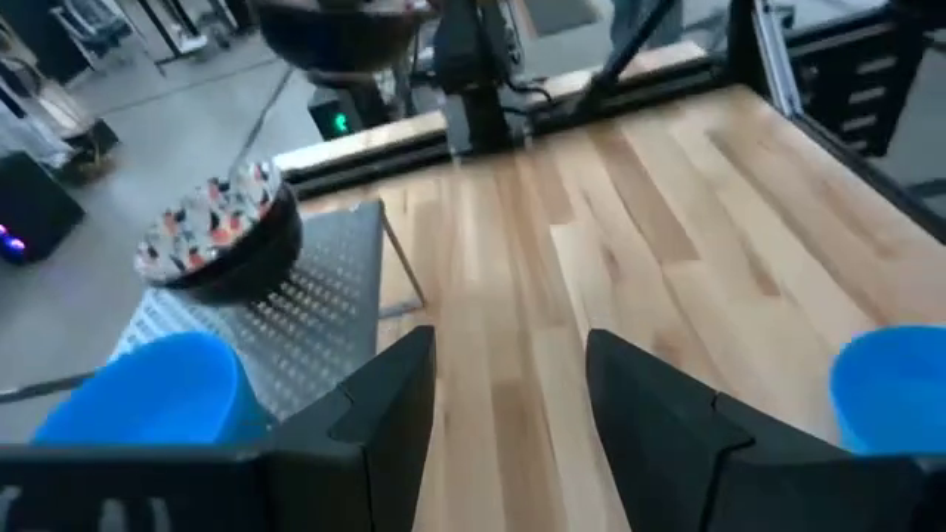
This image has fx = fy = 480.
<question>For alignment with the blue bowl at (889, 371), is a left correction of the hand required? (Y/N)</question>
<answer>N.</answer>
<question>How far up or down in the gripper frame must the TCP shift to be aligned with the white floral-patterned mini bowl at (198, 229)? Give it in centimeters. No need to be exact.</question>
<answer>Down by 3 cm.</answer>
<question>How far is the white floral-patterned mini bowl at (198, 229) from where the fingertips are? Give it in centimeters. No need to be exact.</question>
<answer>32 cm.</answer>
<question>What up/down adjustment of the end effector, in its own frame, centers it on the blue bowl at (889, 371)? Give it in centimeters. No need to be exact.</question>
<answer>Down by 13 cm.</answer>
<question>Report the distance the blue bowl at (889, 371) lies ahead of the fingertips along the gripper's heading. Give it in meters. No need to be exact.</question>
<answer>0.19 m.</answer>
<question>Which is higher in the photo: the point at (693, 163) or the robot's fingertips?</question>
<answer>The point at (693, 163).</answer>
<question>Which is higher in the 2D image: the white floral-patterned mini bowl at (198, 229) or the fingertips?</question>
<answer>The white floral-patterned mini bowl at (198, 229).</answer>
